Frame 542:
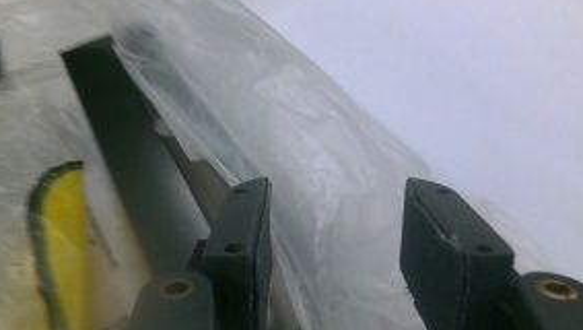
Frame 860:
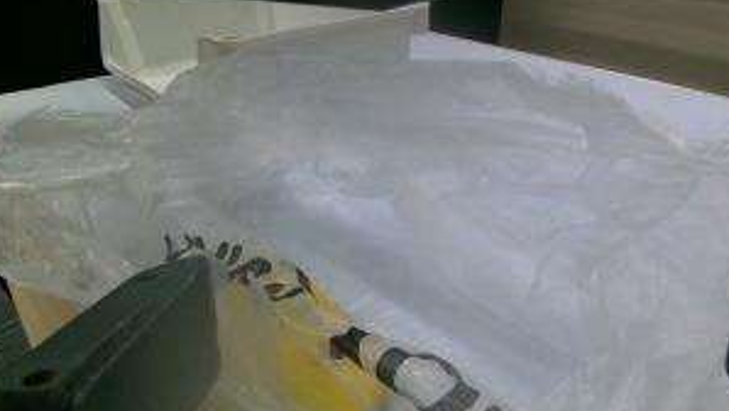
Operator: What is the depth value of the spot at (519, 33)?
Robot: The depth is 68.8 inches.
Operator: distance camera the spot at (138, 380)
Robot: That's 2.7 inches.
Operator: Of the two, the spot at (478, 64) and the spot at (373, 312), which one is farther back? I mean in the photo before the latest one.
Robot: I think the spot at (478, 64).
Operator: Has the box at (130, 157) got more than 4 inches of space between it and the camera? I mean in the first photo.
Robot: Yes
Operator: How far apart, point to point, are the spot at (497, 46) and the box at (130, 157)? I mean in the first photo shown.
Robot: Looks like 9.4 inches.
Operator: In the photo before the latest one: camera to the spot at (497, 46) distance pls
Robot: Roughly 11.5 inches from the viewpoint.
